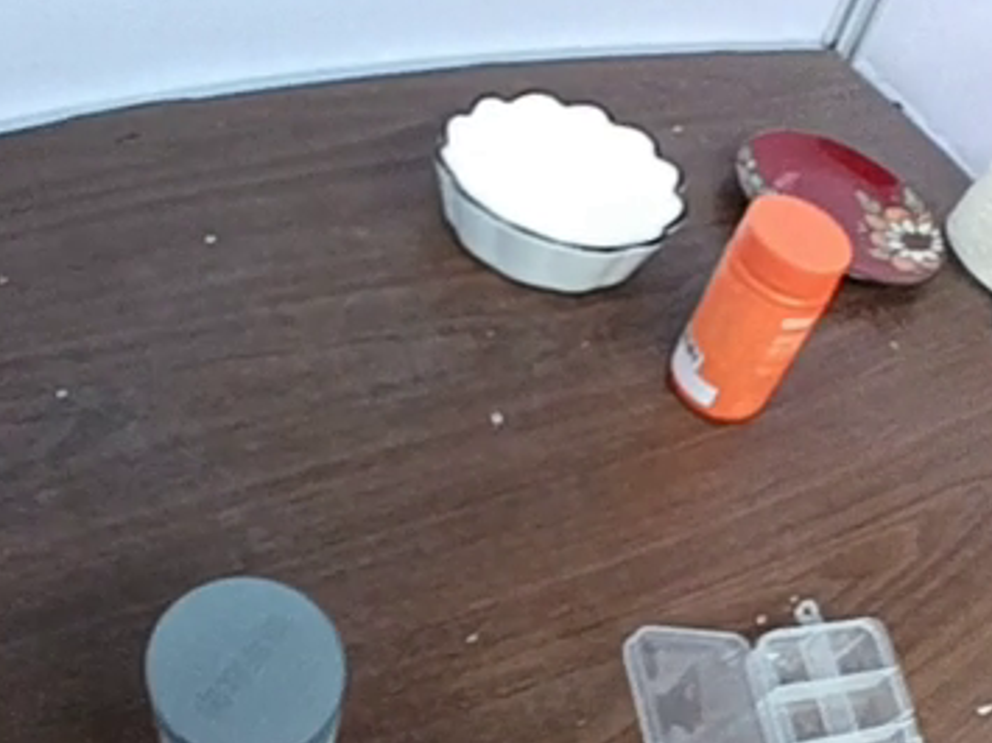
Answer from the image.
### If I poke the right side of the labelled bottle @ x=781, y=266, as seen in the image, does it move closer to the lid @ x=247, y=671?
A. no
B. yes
B

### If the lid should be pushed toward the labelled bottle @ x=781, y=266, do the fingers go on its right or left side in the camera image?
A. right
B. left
B

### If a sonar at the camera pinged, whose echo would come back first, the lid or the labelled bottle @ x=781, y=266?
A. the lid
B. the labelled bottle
A

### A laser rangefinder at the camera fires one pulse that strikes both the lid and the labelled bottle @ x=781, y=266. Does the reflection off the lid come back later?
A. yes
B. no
B

